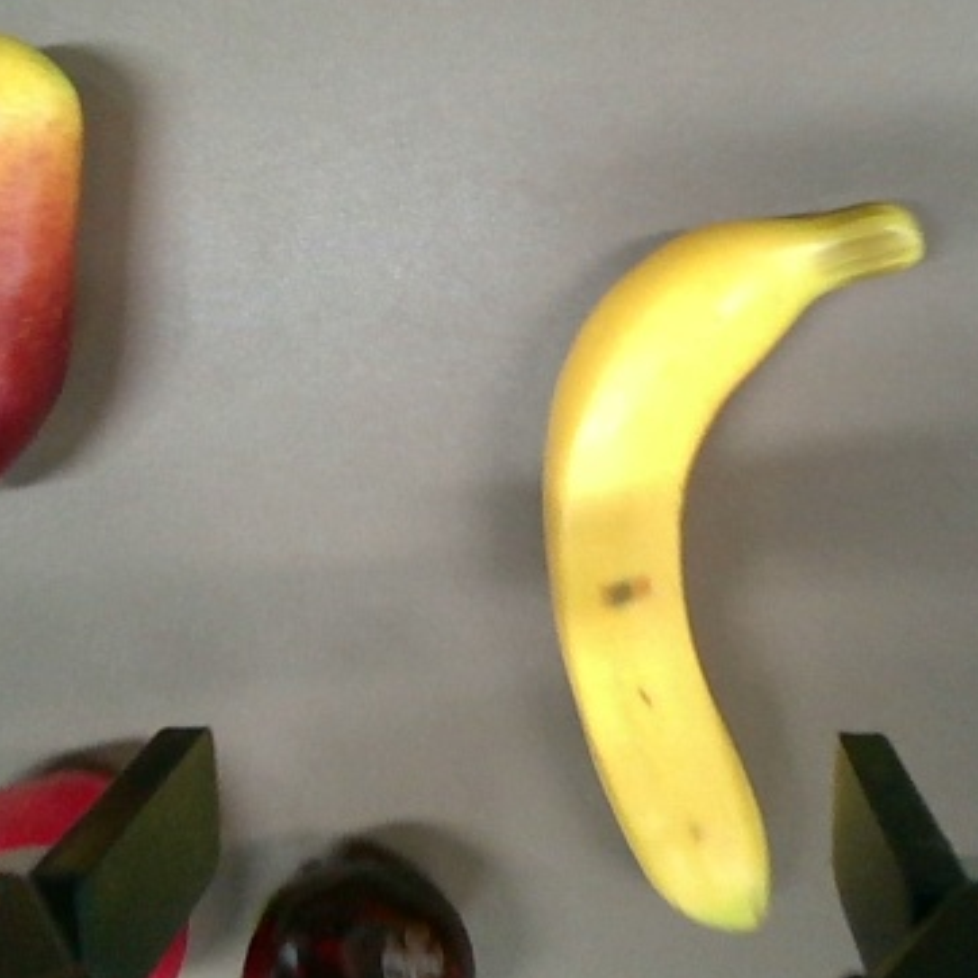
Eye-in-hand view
Ignoring sideways offset, the banana @ x=660, y=547 is ahead of the fingertips along the approach axis by 3.3 in.
The side offset from the fingertips to the banana @ x=660, y=547 works out to 1.1 in to the right.
